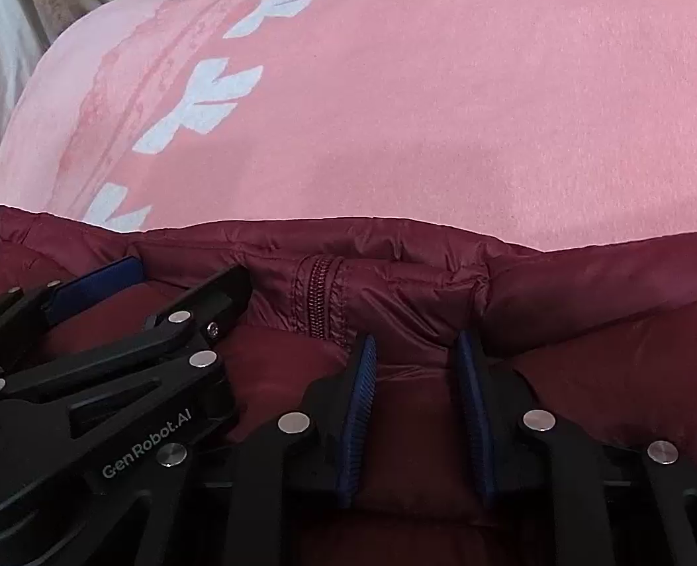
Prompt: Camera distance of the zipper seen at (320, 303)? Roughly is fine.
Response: 13 cm

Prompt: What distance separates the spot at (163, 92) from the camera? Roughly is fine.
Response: 33 cm

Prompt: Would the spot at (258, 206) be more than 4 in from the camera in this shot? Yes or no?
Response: yes

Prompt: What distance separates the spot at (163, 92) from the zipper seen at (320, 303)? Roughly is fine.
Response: 32 cm

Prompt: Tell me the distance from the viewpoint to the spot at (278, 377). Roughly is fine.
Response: 12 cm

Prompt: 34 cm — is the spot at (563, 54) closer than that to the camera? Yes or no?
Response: yes

